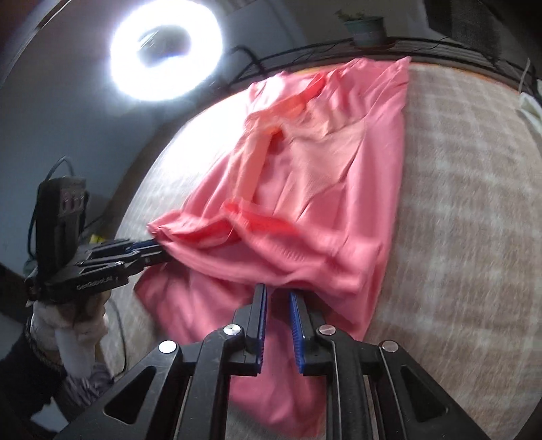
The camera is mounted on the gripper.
- If I'm looking through this camera, how far away is the spot at pixel [443, 218] in inches? Round it. Answer in JSON.
- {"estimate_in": 4}
- From where this photo was taken, how far away is the spot at pixel [380, 278] in inches? Round it. Answer in JSON.
- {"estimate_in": 4}
- Depth ordering question: the spot at pixel [370, 184] in front of the spot at pixel [192, 257] relative to the camera? Answer in JSON.
- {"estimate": true}
- Let me know the depth of the spot at pixel [241, 409]. (in inches) Round it. Answer in JSON.
- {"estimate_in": 4}
- Report the depth value at the spot at pixel [439, 190]. (in inches) Round it. Answer in JSON.
- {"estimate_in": 4}
- Roughly how far is the spot at pixel [192, 257] from the spot at pixel [443, 218] in the actual scene in inches? Round it. Answer in JSON.
- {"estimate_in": 8}
- How much distance lies between the spot at pixel [380, 278] and the spot at pixel [370, 184], point to point in inches? Round it. Answer in JSON.
- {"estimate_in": 3}
